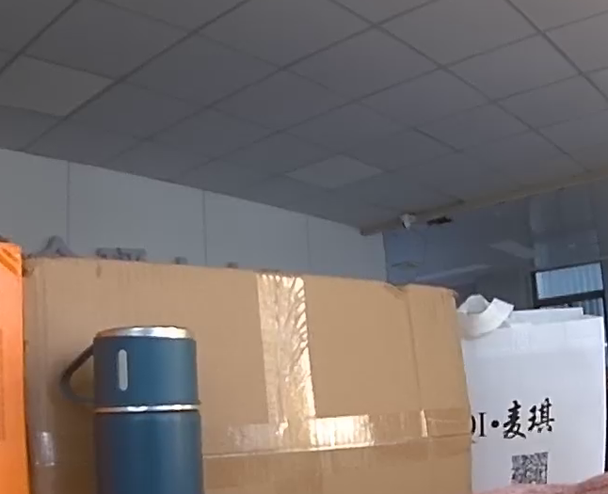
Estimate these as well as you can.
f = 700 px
The distance between the lens and the surface at 320,88 is 3.6 metres.
Of the surface at 376,90 and the surface at 329,389, nearest the camera position is the surface at 329,389.
As far as I can tell, the surface at 372,130 is 4.1 metres from the camera.
The direct distance between the surface at 196,120 and the surface at 208,7 works out to 1.1 metres.
From where the picture was taken, the surface at 208,7 is about 2.8 metres away.
The surface at 600,40 lies at a distance from the surface at 372,130 of about 1.5 metres.
The surface at 196,120 sits 3.8 metres from the camera.
From the surface at 376,90 to the surface at 320,88 it is 0.3 metres.
